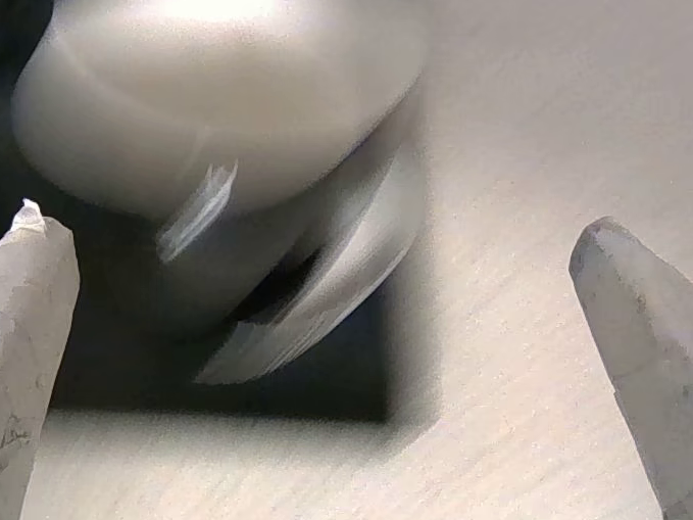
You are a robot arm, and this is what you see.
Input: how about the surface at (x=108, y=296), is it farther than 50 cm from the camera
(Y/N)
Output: N.
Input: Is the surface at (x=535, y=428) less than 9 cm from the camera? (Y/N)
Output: N.
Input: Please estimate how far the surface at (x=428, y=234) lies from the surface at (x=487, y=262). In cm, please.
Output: 2.3 cm
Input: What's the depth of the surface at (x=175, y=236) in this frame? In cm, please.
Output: It's about 22.9 cm away.
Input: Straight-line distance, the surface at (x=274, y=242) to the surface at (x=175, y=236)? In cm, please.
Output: Roughly 3.5 cm.
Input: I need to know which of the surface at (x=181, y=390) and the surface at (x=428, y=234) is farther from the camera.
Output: It's the surface at (x=428, y=234).
